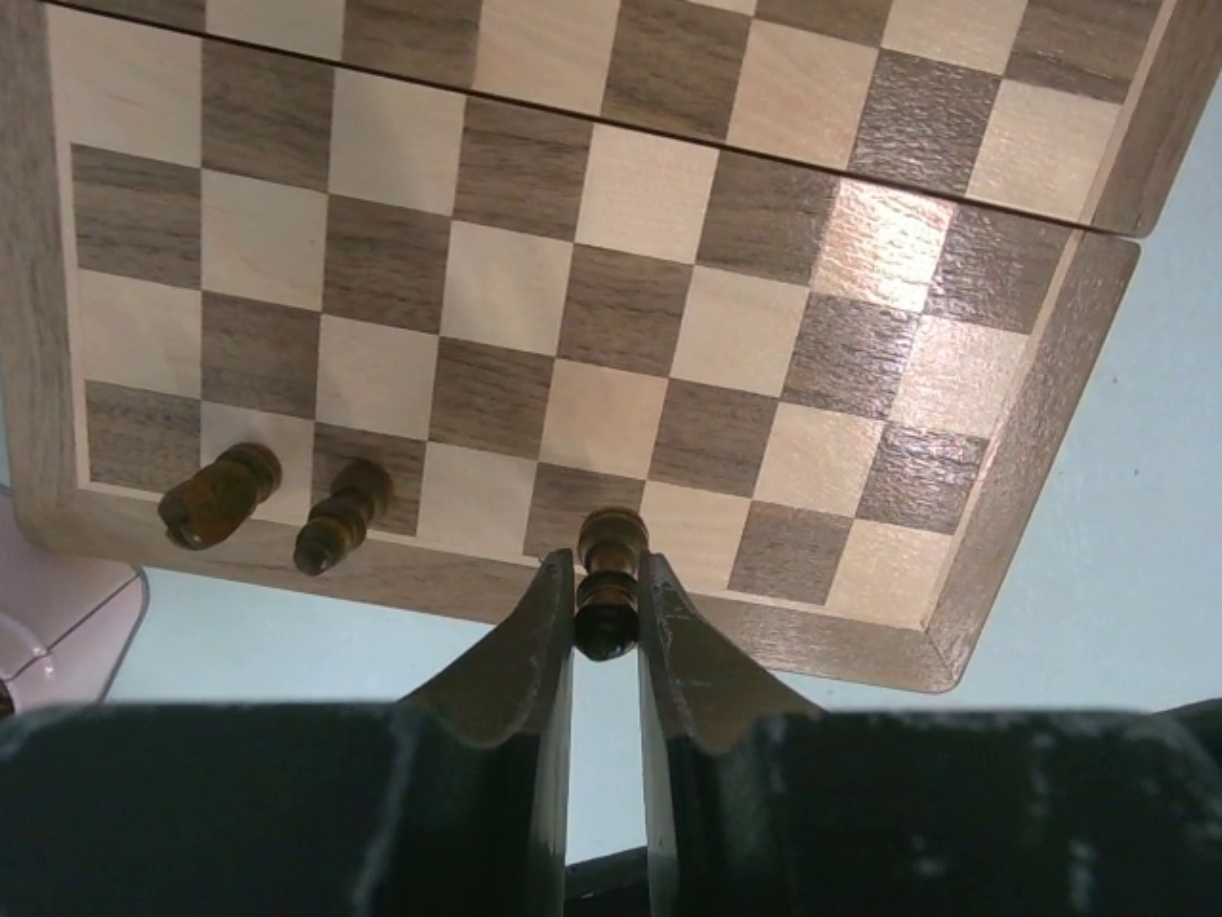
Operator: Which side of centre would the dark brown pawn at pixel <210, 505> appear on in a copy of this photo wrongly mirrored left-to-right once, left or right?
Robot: right
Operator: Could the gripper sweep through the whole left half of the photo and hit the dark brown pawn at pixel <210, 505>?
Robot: yes
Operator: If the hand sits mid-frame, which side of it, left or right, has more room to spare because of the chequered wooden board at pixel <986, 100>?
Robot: left
